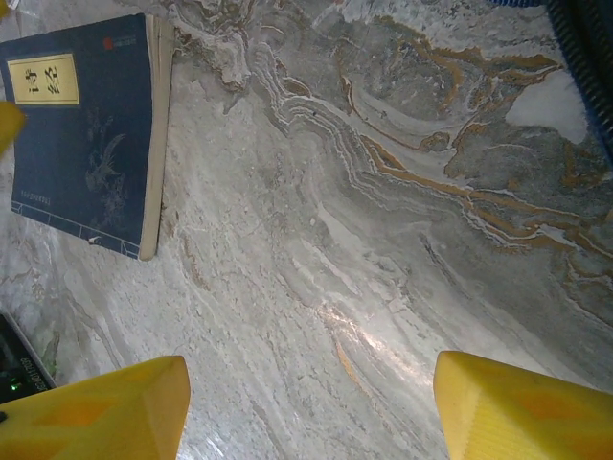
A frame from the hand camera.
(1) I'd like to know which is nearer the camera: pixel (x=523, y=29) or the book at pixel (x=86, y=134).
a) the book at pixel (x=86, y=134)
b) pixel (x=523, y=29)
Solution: b) pixel (x=523, y=29)
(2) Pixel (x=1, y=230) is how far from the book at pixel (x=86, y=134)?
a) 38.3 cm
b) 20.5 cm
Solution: b) 20.5 cm
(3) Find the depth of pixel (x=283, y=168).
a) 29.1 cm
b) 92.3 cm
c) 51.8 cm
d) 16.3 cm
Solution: d) 16.3 cm
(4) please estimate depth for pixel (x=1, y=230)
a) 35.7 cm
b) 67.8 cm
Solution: a) 35.7 cm
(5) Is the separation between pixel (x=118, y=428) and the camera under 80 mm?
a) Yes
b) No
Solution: a) Yes
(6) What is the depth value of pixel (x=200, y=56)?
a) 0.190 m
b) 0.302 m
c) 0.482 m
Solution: a) 0.190 m
